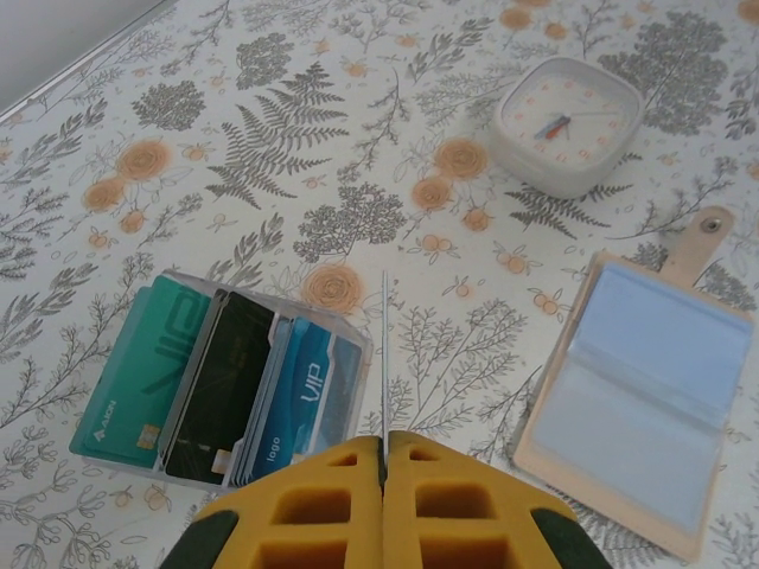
**Question:** The gripper is over the white square clock and must go to the teal credit card at (x=135, y=390). Which way across the image should it move, right or left?
**Answer:** left

**Question:** When adding a border on one side to centre the white square clock, which side gets the border, left or right?
**Answer:** right

